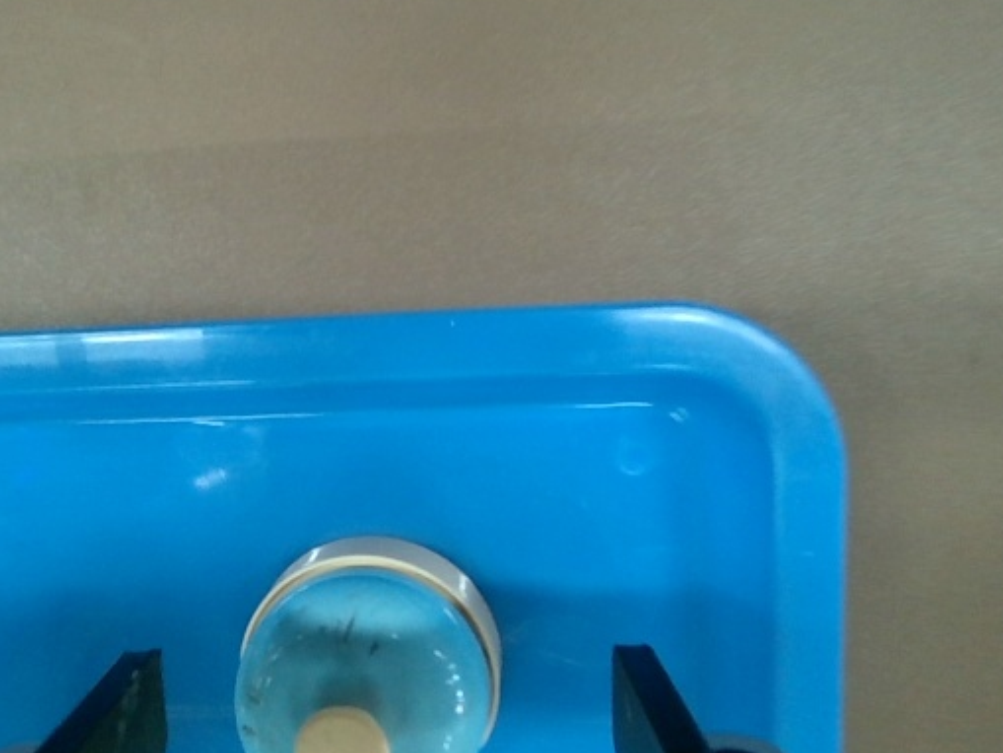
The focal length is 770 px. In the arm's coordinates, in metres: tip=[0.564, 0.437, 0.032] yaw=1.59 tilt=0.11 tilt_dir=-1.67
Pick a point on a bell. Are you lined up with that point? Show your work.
Bell: pixel (367, 679)
Where the gripper would land: (387, 661)
Offset right in the image ≈ -0.004 m
Offset up in the image ≈ -0.002 m
Image right, in the arm's axes = (cos(yaw), sin(yaw)) = (cos(1.59), sin(1.59)) = (-0.019, 1.000)
Image up, in the arm's axes = (-sin(yaw), cos(yaw)) = (-1.000, -0.019)
Move = offset right × image right + offset up × image up = -0.004 × (-0.019, 1.000) + (-0.002) × (-1.000, -0.019) = (0.002, -0.004) m
Target = tip + move = (0.564, 0.437) + (0.002, -0.004) = (0.566, 0.433) m
Length of the move = √(0.002² + (-0.004)²) = 0.004 m
Lined up (within 0.02 m)? 0.004 < 0.02, so yes
